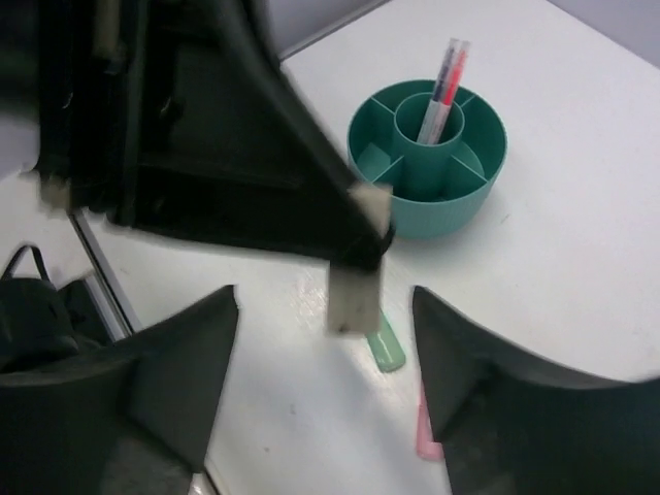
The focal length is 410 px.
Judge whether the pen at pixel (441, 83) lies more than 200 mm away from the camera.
yes
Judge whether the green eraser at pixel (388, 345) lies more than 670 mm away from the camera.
no
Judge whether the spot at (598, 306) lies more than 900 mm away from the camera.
no
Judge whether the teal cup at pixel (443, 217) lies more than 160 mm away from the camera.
yes
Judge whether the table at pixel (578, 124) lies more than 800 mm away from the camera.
no
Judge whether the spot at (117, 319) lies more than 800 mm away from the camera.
no
